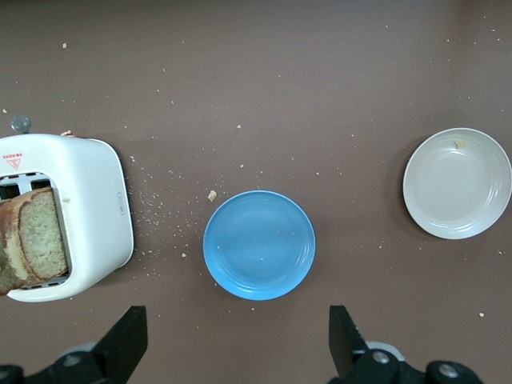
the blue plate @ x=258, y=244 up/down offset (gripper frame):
down by 61 mm
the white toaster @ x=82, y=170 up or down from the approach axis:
up
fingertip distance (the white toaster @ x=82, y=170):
352 mm
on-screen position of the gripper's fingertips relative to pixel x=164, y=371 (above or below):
above
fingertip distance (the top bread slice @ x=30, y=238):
310 mm
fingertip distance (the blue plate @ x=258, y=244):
399 mm
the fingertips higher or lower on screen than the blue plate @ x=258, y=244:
lower
